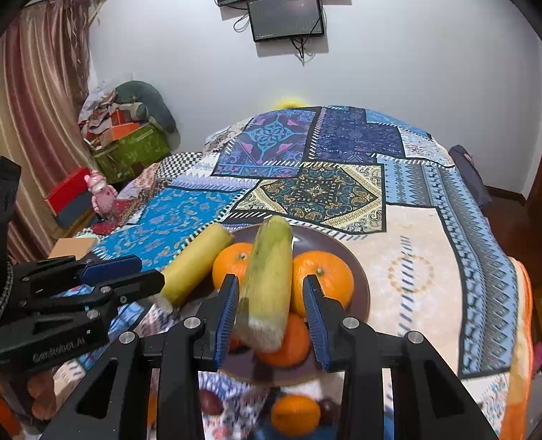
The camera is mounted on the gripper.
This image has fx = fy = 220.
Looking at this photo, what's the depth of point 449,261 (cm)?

~18.3 cm

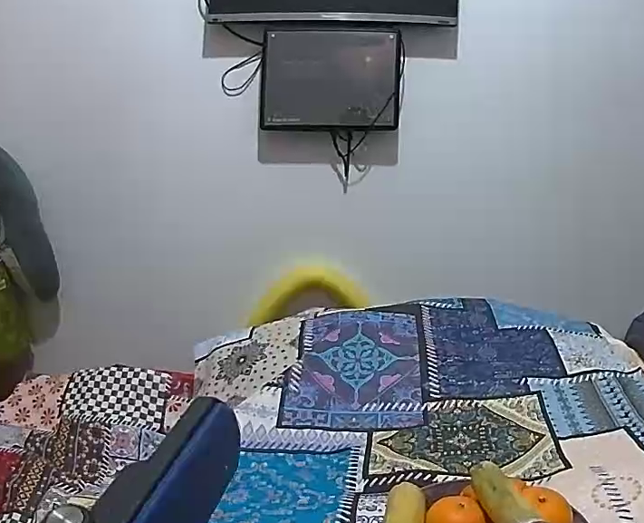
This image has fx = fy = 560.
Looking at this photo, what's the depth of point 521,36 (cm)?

~153.8 cm

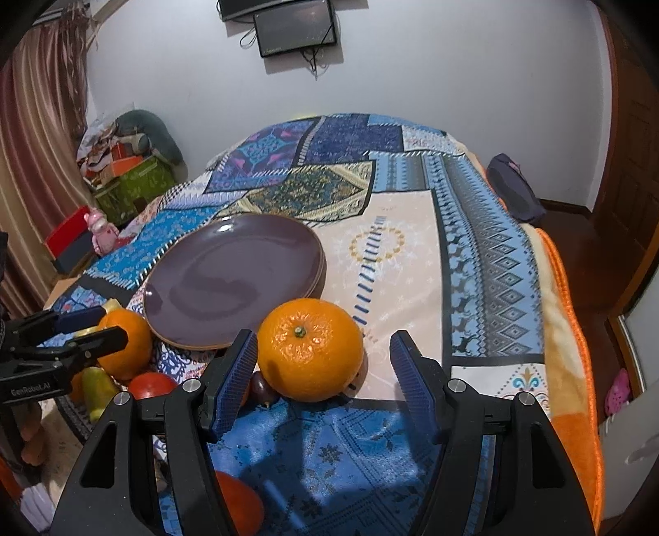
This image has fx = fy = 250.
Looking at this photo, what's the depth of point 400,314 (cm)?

~18.2 cm

